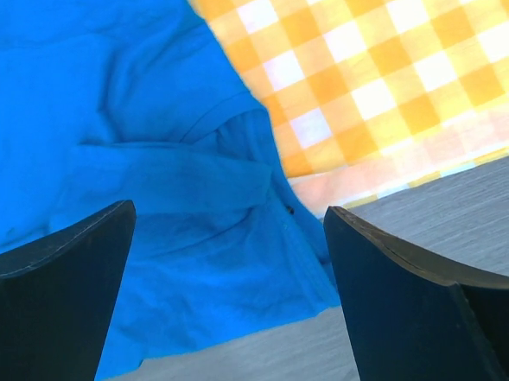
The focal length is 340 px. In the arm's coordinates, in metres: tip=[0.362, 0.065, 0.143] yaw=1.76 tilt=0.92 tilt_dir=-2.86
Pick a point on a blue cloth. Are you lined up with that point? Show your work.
Blue cloth: at (100, 96)
Where the gripper would land if it went straight down: (248, 202)
Gap right in the image: about -0.118 m
Gap up in the image: about 0.085 m
Image right, in the arm's axes = (cos(yaw), sin(yaw)) = (cos(1.76), sin(1.76)) = (-0.188, 0.982)
Image up, in the arm's axes = (-sin(yaw), cos(yaw)) = (-0.982, -0.188)
Move = gap right * image right + gap up * image up = -0.118 * (-0.188, 0.982) + 0.085 * (-0.982, -0.188) = (-0.061, -0.132) m
Target = tip + move = (0.362, 0.065) + (-0.061, -0.132) = (0.301, -0.067) m
Distance to move = sqrt((-0.061)^2 + (-0.132)^2) = 0.145 m
Lined up (within 0.02 m)? 0.145 >= 0.02, so no
